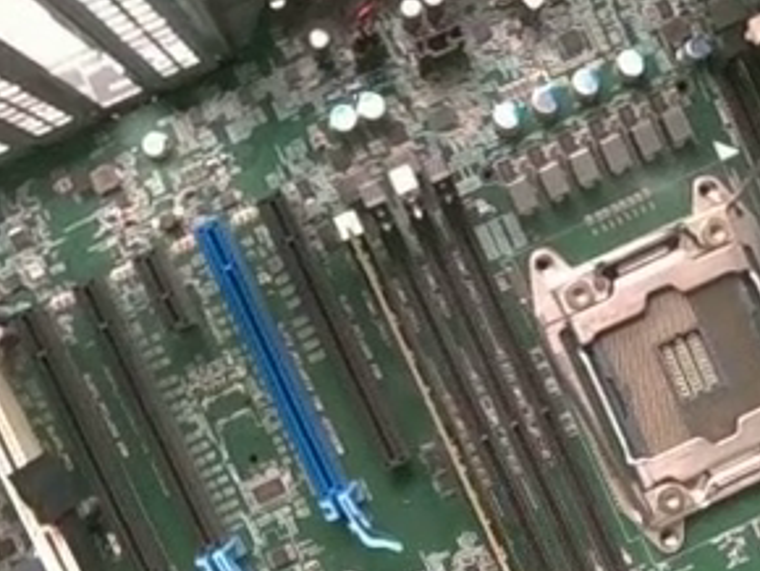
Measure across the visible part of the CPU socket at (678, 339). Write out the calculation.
Actual span ≈ 8.4 cm
Edge pixels: (635, 242), (745, 488)
Apparent span = √((745 - 635)² + (488 - 242)²) = 269 px
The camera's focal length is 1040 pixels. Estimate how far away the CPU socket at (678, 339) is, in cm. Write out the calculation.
Distance from the camera = focal length · actual span / apparent span = 1040 · 8.4 / 269 = 32.5 cm
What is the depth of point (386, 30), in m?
0.317
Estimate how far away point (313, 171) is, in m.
0.319
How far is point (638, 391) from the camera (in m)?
0.323
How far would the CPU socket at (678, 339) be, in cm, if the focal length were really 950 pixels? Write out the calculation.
Distance from the camera = focal length · actual span / apparent span = 950 · 8.4 / 269 = 29.7 cm
